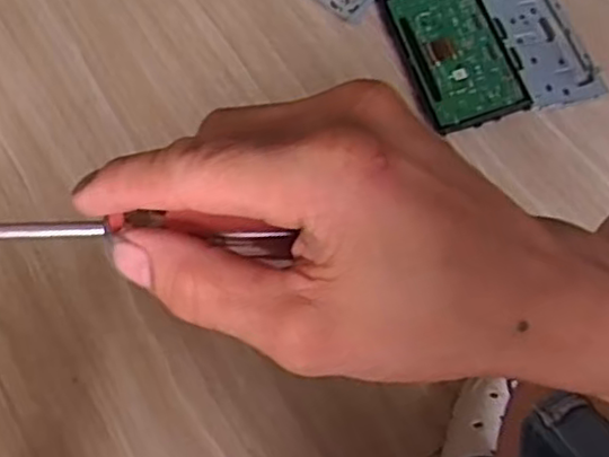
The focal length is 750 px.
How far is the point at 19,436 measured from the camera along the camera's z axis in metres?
0.71

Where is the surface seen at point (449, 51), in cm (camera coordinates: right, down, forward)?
(16.9, -20.9, 88.6)

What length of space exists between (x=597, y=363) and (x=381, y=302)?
7.0 centimetres

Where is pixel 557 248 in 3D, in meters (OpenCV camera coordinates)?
(0.075, 0.005, 0.234)

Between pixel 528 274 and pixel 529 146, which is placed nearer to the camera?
pixel 528 274

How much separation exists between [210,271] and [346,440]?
22.61 inches

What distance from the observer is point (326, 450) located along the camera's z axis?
0.75 m

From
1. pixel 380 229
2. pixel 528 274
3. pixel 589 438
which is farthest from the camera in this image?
pixel 589 438

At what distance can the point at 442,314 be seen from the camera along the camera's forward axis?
0.694ft

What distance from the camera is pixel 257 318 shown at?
0.692ft

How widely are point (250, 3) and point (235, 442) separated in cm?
52.1

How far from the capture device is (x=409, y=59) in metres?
0.90

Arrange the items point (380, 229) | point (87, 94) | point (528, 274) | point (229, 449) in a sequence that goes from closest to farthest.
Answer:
point (380, 229) < point (528, 274) < point (229, 449) < point (87, 94)

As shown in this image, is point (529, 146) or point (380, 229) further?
point (529, 146)

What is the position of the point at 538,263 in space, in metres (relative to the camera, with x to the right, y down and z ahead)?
(0.067, 0.010, 0.228)

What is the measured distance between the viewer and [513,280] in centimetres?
22.2

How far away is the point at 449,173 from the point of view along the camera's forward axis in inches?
8.56

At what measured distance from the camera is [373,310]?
0.20 meters

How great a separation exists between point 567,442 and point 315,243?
0.25m

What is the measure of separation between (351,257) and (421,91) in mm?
724

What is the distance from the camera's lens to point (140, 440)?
2.394 feet

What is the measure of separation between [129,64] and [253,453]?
18.10 inches

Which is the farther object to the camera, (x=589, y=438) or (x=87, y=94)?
(x=87, y=94)
